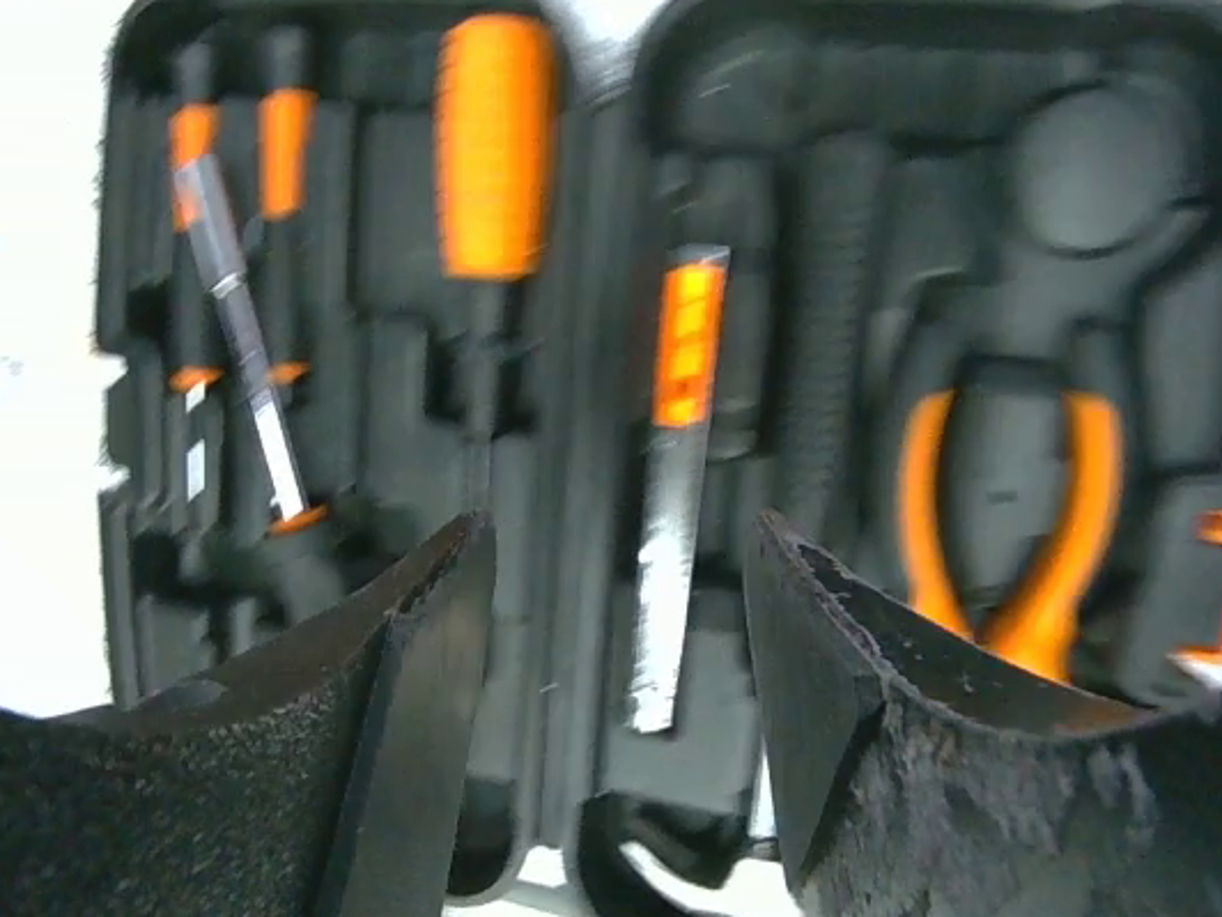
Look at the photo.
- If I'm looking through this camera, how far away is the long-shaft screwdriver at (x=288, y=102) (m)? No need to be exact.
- Roughly 0.24 m from the viewpoint.
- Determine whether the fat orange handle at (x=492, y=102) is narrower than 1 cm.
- Nope.
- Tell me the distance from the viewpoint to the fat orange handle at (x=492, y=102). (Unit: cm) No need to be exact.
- It's 22 cm away.
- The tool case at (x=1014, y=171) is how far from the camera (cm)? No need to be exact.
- I'd say 20 cm.
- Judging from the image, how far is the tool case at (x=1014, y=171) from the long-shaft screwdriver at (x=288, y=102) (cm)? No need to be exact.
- roughly 18 cm
